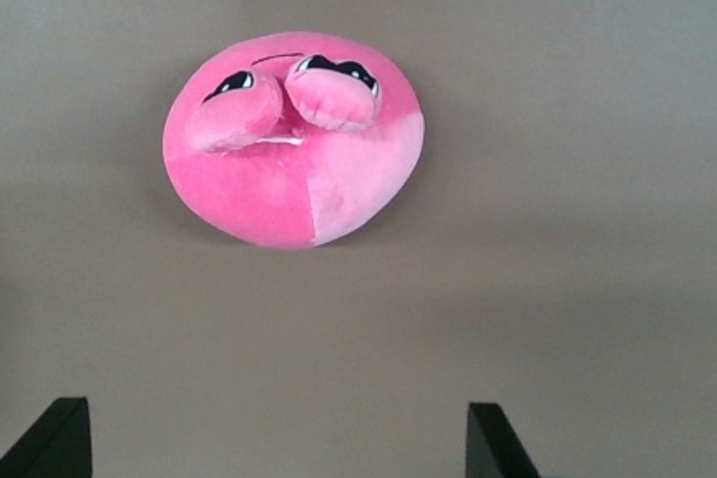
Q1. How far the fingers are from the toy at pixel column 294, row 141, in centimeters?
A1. Roughly 24.5cm.

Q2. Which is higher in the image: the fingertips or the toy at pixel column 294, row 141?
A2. The toy at pixel column 294, row 141.

